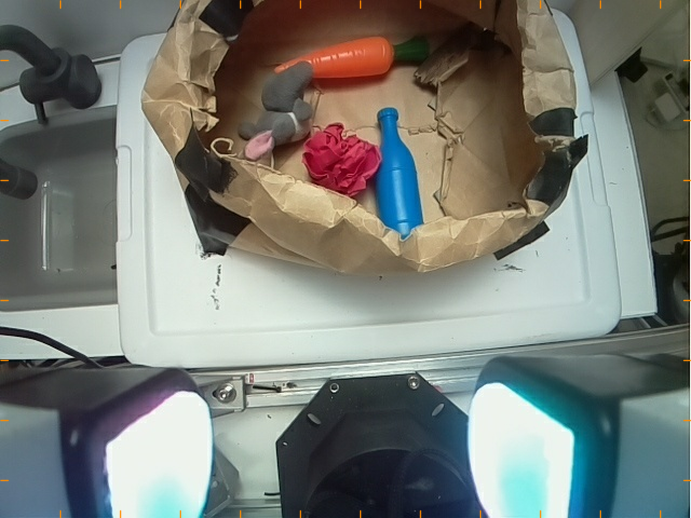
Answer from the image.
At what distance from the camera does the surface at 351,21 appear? The surface at 351,21 sits about 313 millimeters away.
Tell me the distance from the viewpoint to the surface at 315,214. Around 199 millimeters.
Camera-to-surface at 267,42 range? The camera is 324 millimeters from the surface at 267,42.
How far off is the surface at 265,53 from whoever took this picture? It's roughly 326 millimeters from the lens.
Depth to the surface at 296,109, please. It's 295 millimeters away.
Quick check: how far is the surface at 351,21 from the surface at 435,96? 103 millimeters
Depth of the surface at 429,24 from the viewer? Roughly 310 millimeters.
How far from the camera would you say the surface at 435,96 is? That's 317 millimeters.
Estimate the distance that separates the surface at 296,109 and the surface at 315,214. About 141 millimeters, straight-line.
